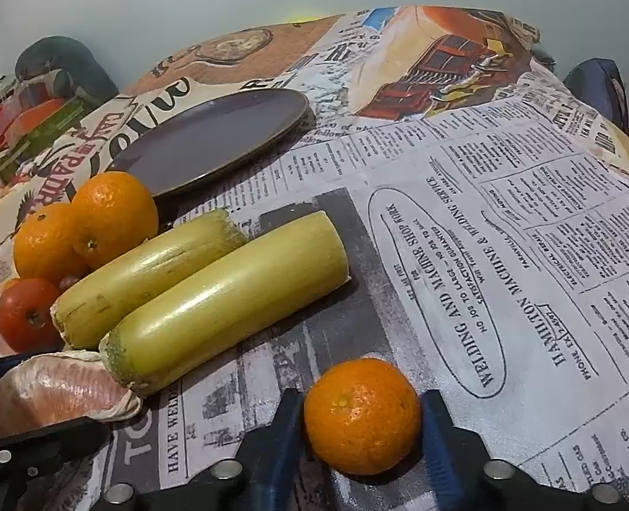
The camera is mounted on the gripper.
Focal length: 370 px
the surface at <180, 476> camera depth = 11.1 cm
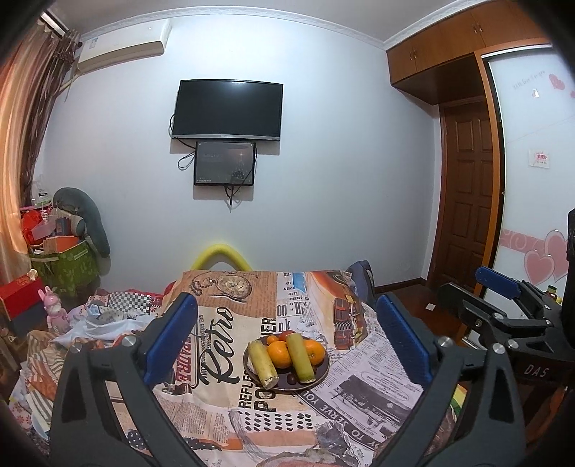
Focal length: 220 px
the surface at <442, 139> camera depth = 174.9 cm
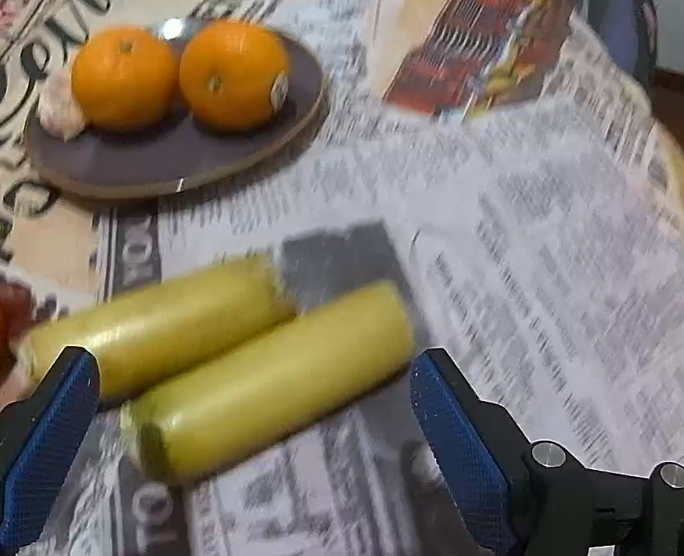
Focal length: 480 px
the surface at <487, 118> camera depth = 28.5 cm
